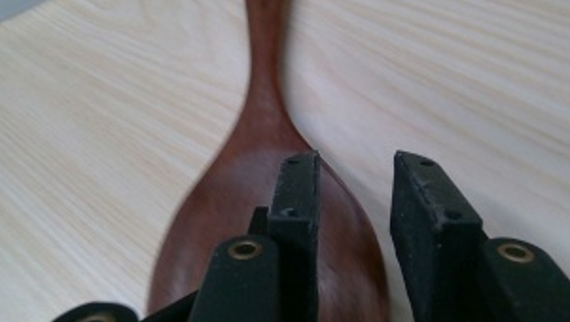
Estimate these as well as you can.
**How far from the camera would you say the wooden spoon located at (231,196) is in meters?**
Maybe 0.142 metres.

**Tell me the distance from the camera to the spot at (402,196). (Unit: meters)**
It's about 0.089 metres away.

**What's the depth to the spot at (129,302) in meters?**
Roughly 0.143 metres.

